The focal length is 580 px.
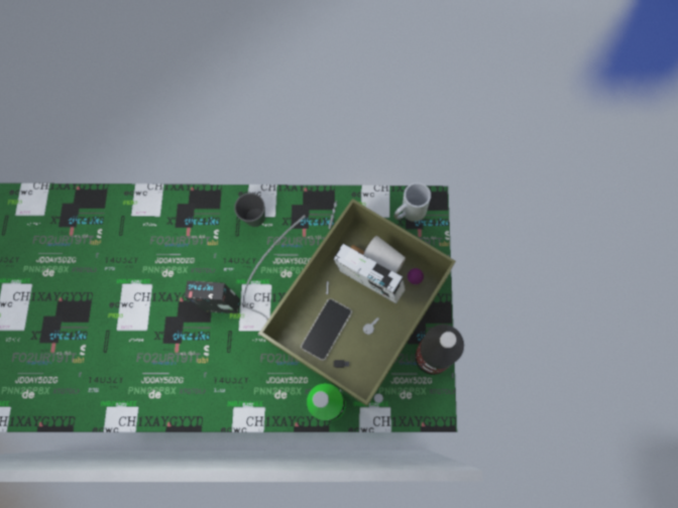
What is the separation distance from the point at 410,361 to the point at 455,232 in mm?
1025

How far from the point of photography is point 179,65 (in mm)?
2651

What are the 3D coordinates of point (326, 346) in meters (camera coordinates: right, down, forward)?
(-0.031, 0.231, 1.464)

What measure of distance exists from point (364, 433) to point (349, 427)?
78.8 cm

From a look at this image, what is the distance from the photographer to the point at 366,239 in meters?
1.547

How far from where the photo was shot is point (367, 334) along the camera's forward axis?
1474 millimetres

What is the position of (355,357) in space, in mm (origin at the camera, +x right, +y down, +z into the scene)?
(42, 259, 1461)

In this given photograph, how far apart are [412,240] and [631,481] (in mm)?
1384

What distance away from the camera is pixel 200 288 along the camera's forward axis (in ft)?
4.442

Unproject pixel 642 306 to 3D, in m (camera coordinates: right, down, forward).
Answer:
(1.202, 0.211, 2.241)

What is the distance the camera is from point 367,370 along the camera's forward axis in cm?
145.0

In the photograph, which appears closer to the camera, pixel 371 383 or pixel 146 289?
pixel 371 383

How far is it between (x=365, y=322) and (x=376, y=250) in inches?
7.51

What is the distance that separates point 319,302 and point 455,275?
962 mm

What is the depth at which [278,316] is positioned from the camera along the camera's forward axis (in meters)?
1.433

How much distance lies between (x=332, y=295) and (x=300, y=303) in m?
0.085

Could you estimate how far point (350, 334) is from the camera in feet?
4.849

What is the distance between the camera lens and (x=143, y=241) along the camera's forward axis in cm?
157.9

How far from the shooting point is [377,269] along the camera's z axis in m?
1.381
